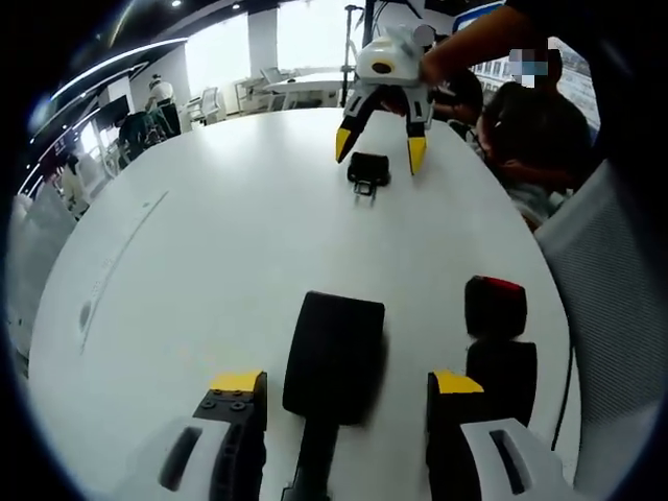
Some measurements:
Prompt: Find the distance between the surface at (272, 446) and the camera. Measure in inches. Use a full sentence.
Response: The range from the camera to the surface at (272, 446) is 3.8 inches.

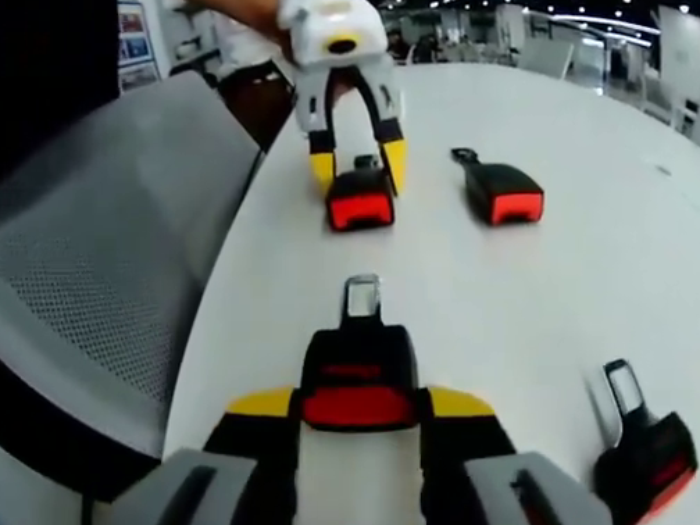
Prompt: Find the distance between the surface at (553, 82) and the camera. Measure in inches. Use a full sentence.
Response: The range from the camera to the surface at (553, 82) is 31.1 inches.

